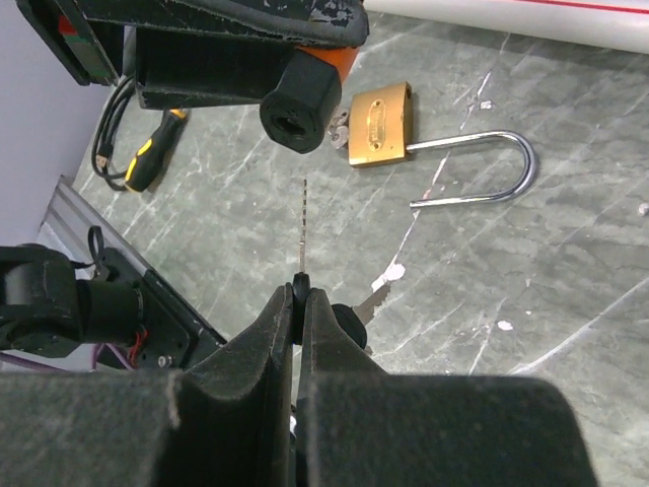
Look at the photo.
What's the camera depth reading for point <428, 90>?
31 cm
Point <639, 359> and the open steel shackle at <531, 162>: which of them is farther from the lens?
the open steel shackle at <531, 162>
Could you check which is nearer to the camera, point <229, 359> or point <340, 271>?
point <229, 359>
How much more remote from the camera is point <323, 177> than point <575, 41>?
11 cm
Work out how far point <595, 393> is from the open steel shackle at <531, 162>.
13 cm
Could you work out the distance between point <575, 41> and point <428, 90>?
9 cm
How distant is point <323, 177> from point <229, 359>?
28 cm
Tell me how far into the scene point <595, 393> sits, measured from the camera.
23 cm
